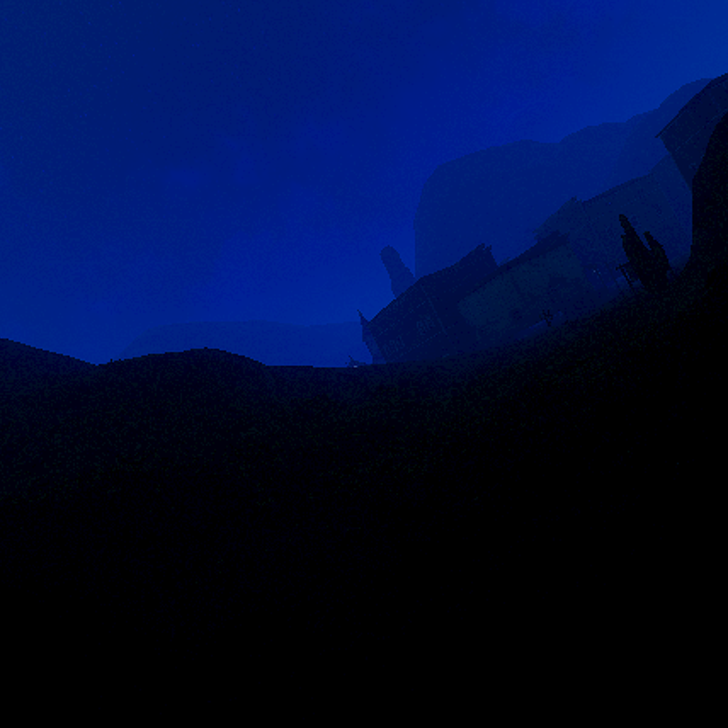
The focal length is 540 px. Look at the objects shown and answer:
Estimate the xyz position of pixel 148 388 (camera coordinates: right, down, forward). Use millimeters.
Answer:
(-10059, 1061, 27428)

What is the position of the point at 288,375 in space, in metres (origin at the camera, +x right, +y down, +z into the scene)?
(-5.24, 0.67, 40.20)

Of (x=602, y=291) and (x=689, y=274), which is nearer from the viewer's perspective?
(x=689, y=274)

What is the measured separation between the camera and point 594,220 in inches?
2602

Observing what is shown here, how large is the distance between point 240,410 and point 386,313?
46.4 meters

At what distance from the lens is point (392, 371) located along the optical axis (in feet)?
148

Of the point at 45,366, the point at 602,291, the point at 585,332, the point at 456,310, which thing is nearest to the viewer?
the point at 585,332

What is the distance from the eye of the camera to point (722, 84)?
37.4 metres

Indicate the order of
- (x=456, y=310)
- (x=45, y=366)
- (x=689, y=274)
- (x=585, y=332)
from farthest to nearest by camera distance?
1. (x=456, y=310)
2. (x=45, y=366)
3. (x=585, y=332)
4. (x=689, y=274)

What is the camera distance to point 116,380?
29.2 meters

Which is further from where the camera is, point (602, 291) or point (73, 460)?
point (602, 291)

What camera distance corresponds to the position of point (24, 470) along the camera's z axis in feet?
69.9

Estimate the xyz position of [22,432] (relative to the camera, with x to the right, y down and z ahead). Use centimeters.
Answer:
(-1365, 268, 2414)

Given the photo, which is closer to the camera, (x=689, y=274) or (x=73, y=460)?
(x=689, y=274)

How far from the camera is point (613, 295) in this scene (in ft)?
167

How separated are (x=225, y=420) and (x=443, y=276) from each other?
1721 inches

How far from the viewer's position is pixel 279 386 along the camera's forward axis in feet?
123

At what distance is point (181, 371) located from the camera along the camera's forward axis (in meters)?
29.9

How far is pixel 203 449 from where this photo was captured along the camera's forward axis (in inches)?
800

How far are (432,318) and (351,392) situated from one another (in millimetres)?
27849

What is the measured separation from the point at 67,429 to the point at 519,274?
41702 mm

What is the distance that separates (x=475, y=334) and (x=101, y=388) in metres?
41.5

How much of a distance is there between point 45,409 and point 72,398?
120 cm
